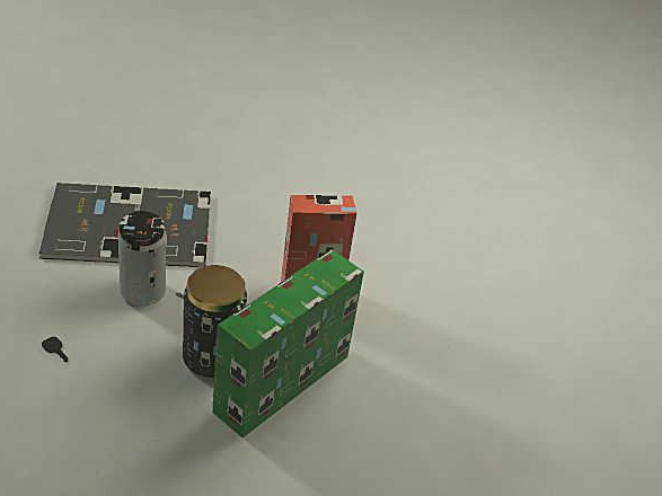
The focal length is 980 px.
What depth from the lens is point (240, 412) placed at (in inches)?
48.23

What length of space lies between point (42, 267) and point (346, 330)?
0.47 meters

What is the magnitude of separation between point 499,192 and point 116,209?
2.124ft

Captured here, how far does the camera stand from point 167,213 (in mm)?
1544

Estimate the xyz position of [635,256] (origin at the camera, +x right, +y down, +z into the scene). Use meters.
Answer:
(0.490, 0.014, 1.616)

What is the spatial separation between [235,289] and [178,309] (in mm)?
188

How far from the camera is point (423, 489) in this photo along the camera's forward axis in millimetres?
1230

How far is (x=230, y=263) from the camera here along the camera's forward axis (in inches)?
58.80

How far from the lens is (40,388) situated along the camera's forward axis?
4.177 ft

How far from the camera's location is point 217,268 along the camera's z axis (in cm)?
127.5

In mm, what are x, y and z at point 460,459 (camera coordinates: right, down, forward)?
(166, 271, 1272)

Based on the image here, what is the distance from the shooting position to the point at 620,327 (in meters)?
1.49

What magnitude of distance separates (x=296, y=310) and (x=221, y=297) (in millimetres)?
104

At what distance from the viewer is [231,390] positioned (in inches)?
47.88

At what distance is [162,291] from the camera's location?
140.7 cm

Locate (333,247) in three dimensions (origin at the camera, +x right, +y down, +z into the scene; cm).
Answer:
(0.3, -0.1, 137.6)

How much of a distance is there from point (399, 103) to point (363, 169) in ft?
0.76

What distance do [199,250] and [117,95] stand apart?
1.502 feet
